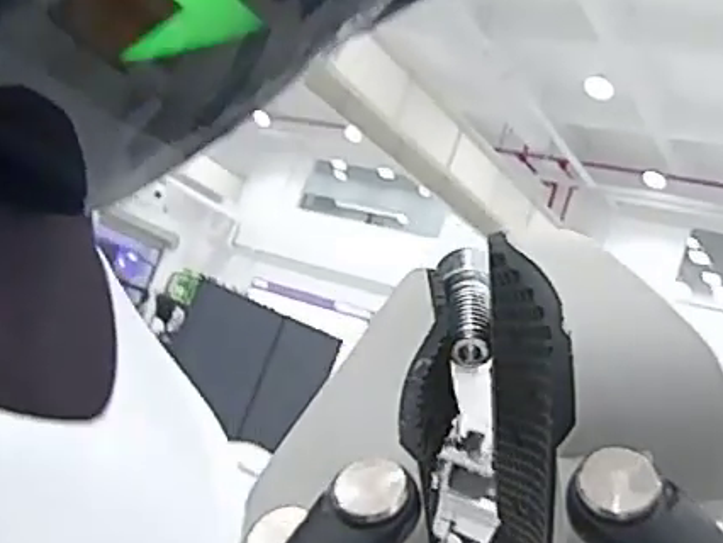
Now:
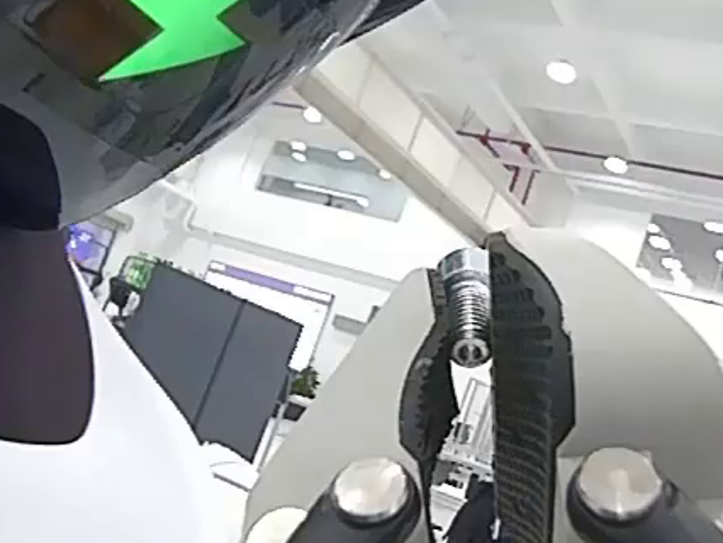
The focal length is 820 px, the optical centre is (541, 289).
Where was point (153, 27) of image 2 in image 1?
[173, 6]
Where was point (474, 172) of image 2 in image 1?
[512, 188]
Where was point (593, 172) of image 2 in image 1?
[631, 187]
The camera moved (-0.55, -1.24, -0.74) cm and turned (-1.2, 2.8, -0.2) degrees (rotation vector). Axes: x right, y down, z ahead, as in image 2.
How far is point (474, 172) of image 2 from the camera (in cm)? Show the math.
Same point in image 1: (512, 188)
Lens distortion: small
Without the rotation = (512, 188) rotated by (1.2, -2.8, 0.2) degrees = (472, 170)
Parallax in x = 472 - 474 = -2 px, too small to triangulate
Depth ≈ 728.5 cm
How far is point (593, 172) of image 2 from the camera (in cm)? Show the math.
Same point in image 1: (631, 187)
Lens distortion: small
Without the rotation = (631, 187) rotated by (1.2, -2.8, 0.2) degrees = (591, 170)
Parallax in x = 591 - 593 = -2 px, too small to triangulate
Depth ≈ 756.8 cm
